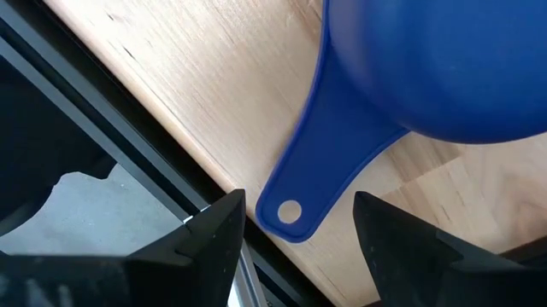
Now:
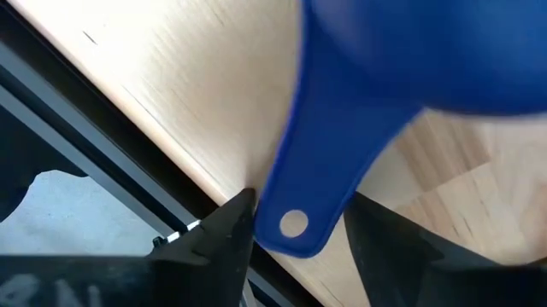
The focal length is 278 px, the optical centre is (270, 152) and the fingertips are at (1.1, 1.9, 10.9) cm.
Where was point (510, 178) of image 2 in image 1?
[480, 171]
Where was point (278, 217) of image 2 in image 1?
[277, 205]
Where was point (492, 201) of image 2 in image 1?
[466, 192]
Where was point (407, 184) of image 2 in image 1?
[390, 176]
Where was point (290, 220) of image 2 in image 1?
[286, 208]
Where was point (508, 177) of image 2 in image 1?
[477, 170]
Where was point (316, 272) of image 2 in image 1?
[312, 256]
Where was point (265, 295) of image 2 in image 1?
[270, 280]
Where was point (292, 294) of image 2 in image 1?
[293, 279]
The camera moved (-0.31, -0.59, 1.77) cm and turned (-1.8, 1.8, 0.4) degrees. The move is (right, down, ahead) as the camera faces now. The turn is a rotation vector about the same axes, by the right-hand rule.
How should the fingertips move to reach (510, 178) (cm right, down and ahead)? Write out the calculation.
Same point in image 1: (480, 171)
Lens distortion: small
With the camera's turn undone = (480, 171) rotated by (1.8, -1.8, -0.4) degrees = (466, 161)
Shift in x = 466 - 510 = -44 px
Pixels from centre = 466 - 270 = 196 px
Depth = (focal length * move right - pixels from centre * move ahead) / shift = (278 * (-0.31) - 196 * 1.77) / (-44) = (-86.18 - 346.92) / (-44) = -433.1 / (-44) = 9.8 cm
Right of the camera = (x - centre x) * depth / focal length = (510 - 270) * 9.8 / 278 = 8.5 cm
Down from the camera = (y - centre y) * depth / focal length = (178 - 152) * 9.8 / 278 = 0.9 cm
From the fingertips = (right, down, depth) - fingertips = (8.5, 0.9, 9.8) - (1.1, 1.9, 10.9) = (7.4, -1.0, -1.1) cm
Between the fingers? no
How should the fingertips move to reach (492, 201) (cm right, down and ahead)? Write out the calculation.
Same point in image 1: (466, 192)
Lens distortion: small
With the camera's turn undone = (466, 192) rotated by (1.8, -1.8, -0.4) degrees = (453, 181)
Shift in x = 453 - 492 = -39 px
Pixels from centre = 453 - 270 = 183 px
Depth = (focal length * move right - pixels from centre * move ahead) / shift = (278 * (-0.31) - 183 * 1.77) / (-39) = (-86.18 - 323.91) / (-39) = -410.09 / (-39) = 10.5 cm
Right of the camera = (x - centre x) * depth / focal length = (492 - 270) * 10.5 / 278 = 8.4 cm
Down from the camera = (y - centre y) * depth / focal length = (201 - 152) * 10.5 / 278 = 1.9 cm
From the fingertips = (right, down, depth) - fingertips = (8.4, 1.9, 10.5) - (1.1, 1.9, 10.9) = (7.3, 0.0, -0.4) cm
Between the fingers? no
